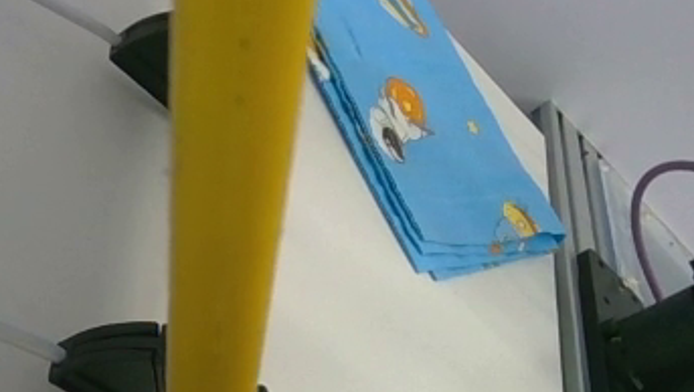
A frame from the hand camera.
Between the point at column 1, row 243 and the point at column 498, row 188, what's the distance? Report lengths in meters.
0.370 m

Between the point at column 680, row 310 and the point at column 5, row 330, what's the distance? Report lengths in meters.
0.422 m

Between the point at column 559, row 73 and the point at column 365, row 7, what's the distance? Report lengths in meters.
0.294 m

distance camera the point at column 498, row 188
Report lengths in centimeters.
57.1 cm

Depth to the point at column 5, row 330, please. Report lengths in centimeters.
24.1 cm

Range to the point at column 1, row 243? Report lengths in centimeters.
26.0 cm

